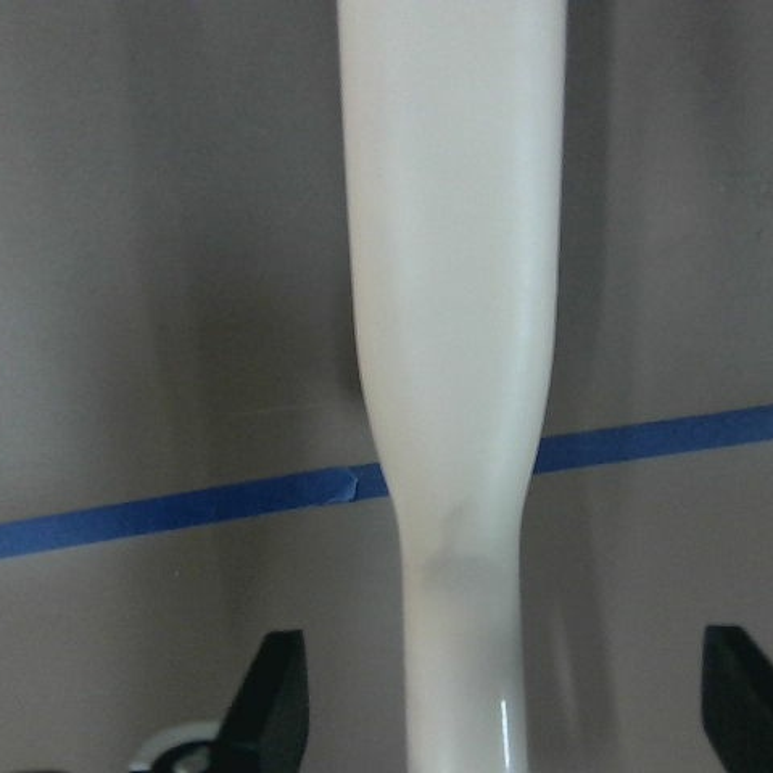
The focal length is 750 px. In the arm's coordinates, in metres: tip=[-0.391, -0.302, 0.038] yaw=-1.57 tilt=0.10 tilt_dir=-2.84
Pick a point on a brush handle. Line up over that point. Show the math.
Brush handle: pixel (450, 81)
Going straight down, the gripper lands at: (500, 657)
Offset right in the image ≈ -0.009 m
Offset up in the image ≈ 0.114 m
Image right, in the arm's axes = (cos(yaw), sin(yaw)) = (cos(-1.57), sin(-1.57)) = (0.001, -1.000)
Image up, in the arm's axes = (-sin(yaw), cos(yaw)) = (1.000, 0.001)
Move = offset right · image right + offset up · image up = -0.009 · (0.001, -1.000) + 0.114 · (1.000, 0.001) = (0.114, 0.009) m
Goal = tip + move = (-0.391, -0.302) + (0.114, 0.009) = (-0.277, -0.293) m
Length of the move = √(0.114² + 0.009²) = 0.114 m
Lined up already (within 0.02 m)? 0.114 ≥ 0.02, so no
